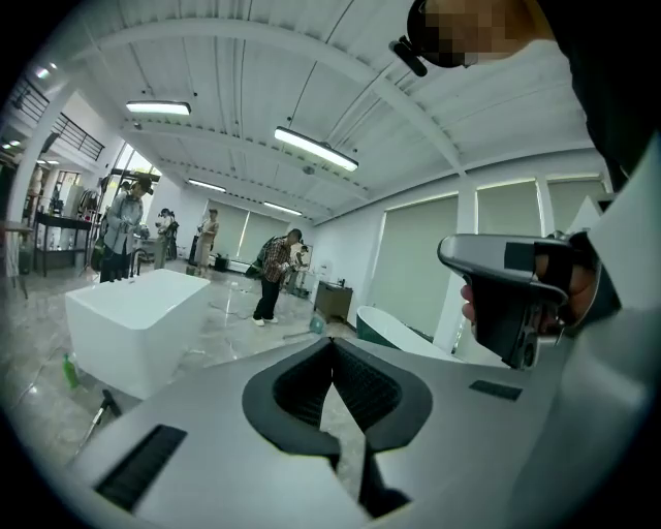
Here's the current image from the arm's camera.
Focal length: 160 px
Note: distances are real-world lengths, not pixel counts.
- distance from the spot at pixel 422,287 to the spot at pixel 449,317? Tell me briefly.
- They're about 0.62m apart.
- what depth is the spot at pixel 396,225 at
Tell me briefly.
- 2.79m or so.
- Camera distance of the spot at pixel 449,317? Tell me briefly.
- The depth is 1.53m.
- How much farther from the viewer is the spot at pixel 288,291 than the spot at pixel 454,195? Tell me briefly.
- 2.99m, approximately.
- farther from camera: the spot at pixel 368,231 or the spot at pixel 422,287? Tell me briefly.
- The spot at pixel 368,231 is the farther one.
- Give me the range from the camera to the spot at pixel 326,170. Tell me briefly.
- Looks like 2.72m.
